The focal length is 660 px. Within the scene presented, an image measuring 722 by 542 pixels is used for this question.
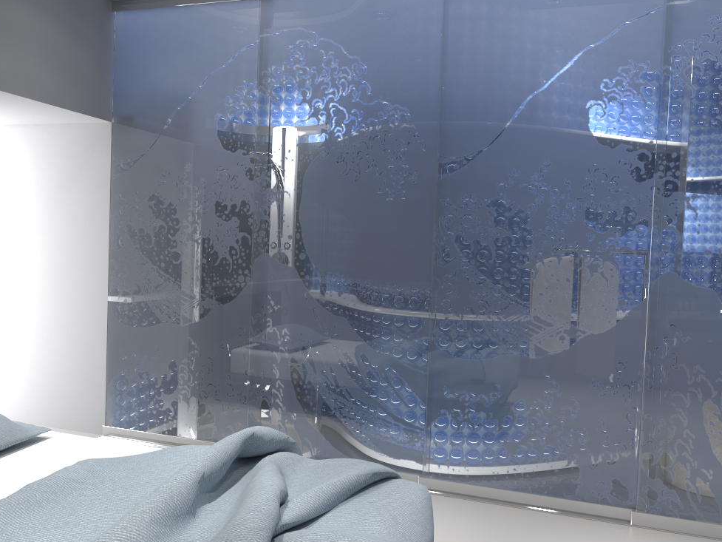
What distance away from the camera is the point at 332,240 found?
364cm

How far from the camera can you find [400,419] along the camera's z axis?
354 centimetres

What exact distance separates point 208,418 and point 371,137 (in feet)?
6.31

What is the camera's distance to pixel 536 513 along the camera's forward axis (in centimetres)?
323

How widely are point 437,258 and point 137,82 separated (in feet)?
7.15

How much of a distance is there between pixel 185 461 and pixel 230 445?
0.32m

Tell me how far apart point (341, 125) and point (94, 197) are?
1746 mm

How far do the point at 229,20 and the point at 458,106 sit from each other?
4.88ft

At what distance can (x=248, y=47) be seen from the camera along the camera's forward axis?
3793 mm

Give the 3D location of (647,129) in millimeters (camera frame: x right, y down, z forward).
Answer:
(1352, -669, 3074)

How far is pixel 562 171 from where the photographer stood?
3.21 meters

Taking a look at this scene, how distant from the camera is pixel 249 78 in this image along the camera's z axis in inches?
150

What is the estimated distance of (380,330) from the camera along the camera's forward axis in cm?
356

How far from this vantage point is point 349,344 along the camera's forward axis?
3.62 metres

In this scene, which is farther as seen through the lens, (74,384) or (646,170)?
(74,384)

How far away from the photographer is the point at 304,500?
200 centimetres

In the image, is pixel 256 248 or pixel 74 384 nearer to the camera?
pixel 256 248

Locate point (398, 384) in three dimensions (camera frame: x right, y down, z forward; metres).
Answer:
(0.20, 0.61, 3.53)

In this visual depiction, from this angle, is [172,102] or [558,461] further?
[172,102]

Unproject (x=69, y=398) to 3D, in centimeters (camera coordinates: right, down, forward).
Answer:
(-191, 84, 432)

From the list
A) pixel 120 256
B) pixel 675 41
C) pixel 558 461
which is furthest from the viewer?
pixel 120 256

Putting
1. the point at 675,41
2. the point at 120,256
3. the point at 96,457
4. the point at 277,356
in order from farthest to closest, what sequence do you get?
the point at 120,256 > the point at 277,356 > the point at 675,41 > the point at 96,457

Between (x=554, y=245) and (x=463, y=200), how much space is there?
508 millimetres
